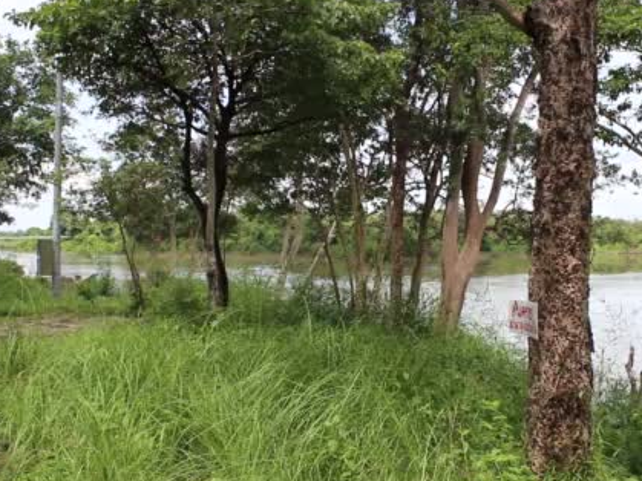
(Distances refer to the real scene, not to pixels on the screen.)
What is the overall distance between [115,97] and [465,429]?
17.5 ft

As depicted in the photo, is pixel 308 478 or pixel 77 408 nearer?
pixel 308 478

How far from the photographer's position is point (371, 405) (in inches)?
135

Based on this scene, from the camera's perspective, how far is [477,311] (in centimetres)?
1056

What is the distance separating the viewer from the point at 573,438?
285 cm

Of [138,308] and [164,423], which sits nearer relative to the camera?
[164,423]

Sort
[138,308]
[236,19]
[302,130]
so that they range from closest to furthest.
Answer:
[236,19]
[302,130]
[138,308]

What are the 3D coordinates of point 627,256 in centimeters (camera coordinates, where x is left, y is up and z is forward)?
(-1488, -78, 3392)

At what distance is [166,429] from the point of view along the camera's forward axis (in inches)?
128

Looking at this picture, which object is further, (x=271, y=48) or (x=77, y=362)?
(x=271, y=48)

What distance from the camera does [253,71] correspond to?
22.0 ft

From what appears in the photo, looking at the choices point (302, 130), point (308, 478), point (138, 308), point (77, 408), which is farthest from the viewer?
point (138, 308)

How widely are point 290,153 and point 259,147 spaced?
1.16ft

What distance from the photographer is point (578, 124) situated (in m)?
2.82

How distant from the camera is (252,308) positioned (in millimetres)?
6534

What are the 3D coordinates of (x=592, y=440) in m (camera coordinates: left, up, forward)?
(-1.15, -0.85, 2.97)

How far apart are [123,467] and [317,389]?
102 cm

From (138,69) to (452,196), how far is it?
3867mm

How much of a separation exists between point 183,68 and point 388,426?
4110mm

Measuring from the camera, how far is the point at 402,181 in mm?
8012

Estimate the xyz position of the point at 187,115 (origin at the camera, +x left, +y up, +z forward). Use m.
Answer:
(1.30, 1.22, 7.08)

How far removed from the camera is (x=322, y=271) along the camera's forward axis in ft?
42.3

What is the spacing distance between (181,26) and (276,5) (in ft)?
4.10
